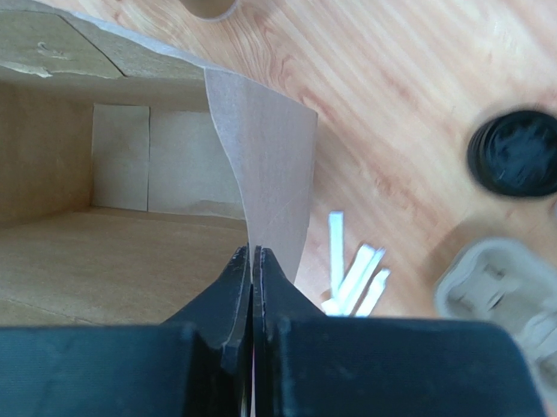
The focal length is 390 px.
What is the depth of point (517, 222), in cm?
42.0
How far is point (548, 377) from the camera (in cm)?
37.8
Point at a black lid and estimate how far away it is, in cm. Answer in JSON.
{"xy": [523, 148], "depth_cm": 38.4}
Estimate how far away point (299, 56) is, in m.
0.433
